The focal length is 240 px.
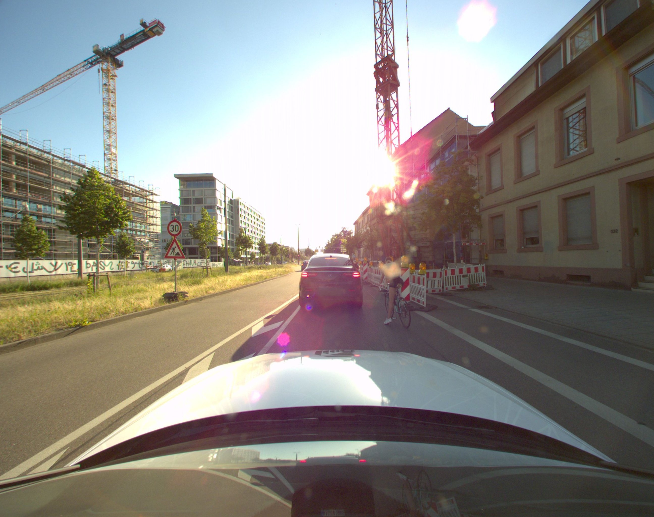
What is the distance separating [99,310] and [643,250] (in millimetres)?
17017

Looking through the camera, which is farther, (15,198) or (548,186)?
(15,198)

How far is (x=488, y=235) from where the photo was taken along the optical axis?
593 inches

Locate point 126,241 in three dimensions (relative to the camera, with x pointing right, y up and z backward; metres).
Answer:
(-26.00, 1.91, -31.01)

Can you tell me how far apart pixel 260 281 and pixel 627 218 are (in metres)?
16.9

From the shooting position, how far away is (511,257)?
13294 mm

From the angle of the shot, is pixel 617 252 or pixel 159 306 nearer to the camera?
pixel 159 306

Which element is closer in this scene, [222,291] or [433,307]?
[433,307]

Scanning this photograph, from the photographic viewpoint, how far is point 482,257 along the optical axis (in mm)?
15383

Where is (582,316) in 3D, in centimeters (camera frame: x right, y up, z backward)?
(595, -138, -580)

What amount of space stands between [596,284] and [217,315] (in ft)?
43.5

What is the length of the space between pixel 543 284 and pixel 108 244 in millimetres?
67891

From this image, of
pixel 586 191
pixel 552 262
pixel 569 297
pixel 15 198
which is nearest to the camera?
pixel 569 297

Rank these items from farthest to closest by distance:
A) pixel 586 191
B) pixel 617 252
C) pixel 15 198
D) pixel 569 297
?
pixel 15 198
pixel 586 191
pixel 617 252
pixel 569 297

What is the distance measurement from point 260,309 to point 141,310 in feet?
10.9

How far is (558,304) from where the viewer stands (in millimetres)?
7179

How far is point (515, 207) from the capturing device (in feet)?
42.3

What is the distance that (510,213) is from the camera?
13262mm

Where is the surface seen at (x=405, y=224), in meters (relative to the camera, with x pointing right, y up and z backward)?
(5.19, 2.25, -17.07)

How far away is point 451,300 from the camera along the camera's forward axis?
29.4 feet

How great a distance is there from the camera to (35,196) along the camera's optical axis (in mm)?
39043

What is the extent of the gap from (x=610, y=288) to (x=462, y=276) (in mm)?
4802

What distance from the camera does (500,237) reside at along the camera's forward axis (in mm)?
14325
